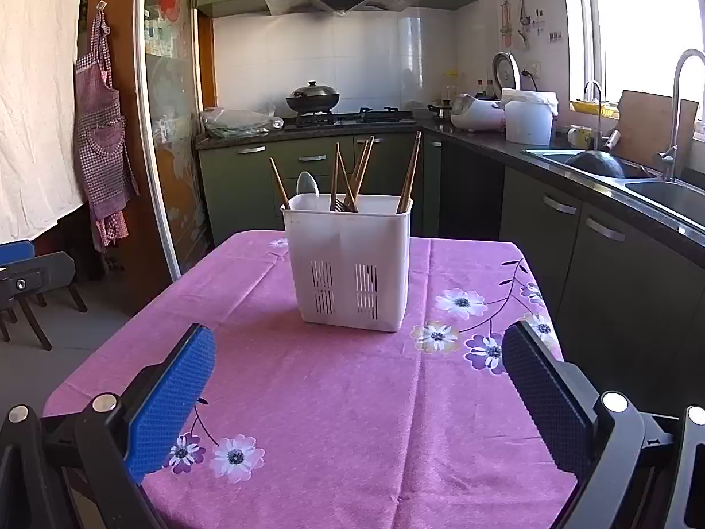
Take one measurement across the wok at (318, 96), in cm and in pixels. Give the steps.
Actual size ≈ 30.8 cm
Edges: (286, 101), (338, 94)
Apparent size = √((338 - 286)² + (101 - 94)²) = 52 px
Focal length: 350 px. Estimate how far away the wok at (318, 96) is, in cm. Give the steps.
Distance = focal length × actual size / apparent size = 350 × 30.8 / 52 = 207.3 cm
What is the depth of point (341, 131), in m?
1.875
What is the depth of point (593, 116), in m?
1.227
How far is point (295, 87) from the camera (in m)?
2.241
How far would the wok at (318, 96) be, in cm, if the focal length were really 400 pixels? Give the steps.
Distance = focal length × actual size / apparent size = 400 × 30.8 / 52 = 236.9 cm
